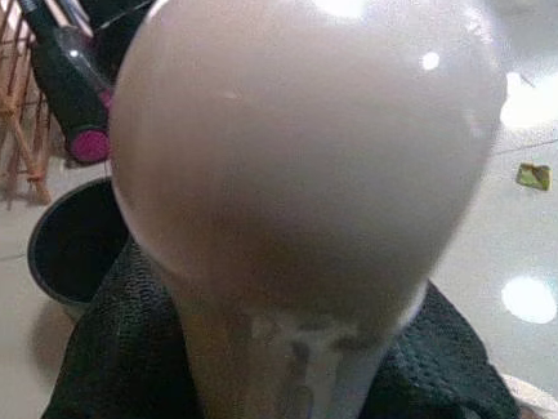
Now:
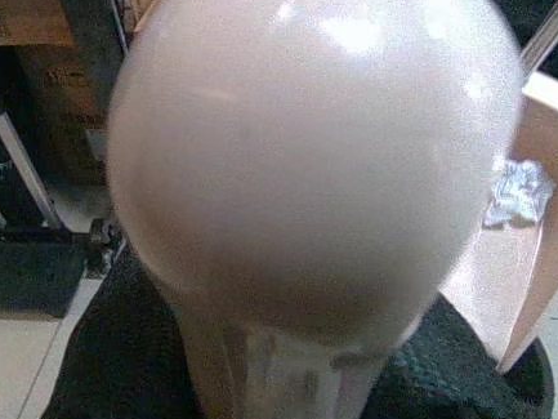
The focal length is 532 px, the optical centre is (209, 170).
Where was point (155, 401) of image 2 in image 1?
on the gripper
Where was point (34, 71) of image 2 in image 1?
out of view
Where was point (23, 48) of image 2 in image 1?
out of view
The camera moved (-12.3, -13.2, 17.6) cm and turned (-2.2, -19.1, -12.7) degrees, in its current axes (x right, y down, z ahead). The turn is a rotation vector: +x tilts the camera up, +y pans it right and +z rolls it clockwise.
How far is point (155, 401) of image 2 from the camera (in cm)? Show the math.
Match in image 1: it moves with the camera, so can't triangulate
Depth by eye ≈ 5.8 cm
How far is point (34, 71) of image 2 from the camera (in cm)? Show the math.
Match in image 1: out of view, so can't triangulate
Depth by eye ≈ 98.7 cm
